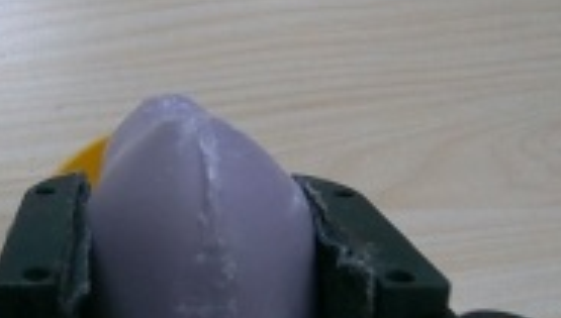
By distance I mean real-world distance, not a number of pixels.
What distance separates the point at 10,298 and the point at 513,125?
0.872 ft

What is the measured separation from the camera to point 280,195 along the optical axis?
8.8 cm

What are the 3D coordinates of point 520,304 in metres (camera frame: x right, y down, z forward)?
(0.077, 0.048, 0.236)

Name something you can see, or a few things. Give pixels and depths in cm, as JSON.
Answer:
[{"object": "smooth lilac oval soap", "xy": [204, 295], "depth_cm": 7.6}]

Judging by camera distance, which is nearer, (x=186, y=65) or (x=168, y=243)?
(x=168, y=243)

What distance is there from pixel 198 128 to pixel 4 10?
0.229 m

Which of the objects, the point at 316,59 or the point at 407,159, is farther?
the point at 316,59

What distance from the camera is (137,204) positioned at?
83 millimetres

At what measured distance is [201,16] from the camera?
305 millimetres

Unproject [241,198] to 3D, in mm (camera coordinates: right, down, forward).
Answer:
(-5, 5, 82)

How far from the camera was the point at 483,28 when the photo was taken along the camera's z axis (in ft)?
1.145

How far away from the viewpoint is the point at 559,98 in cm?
32.3

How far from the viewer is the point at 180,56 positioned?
0.282 metres

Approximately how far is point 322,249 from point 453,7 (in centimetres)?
29.3

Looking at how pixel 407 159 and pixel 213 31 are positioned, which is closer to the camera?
pixel 407 159

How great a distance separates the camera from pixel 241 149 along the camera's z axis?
0.086 m

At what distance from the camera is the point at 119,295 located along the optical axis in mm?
81

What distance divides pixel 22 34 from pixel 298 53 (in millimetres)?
122
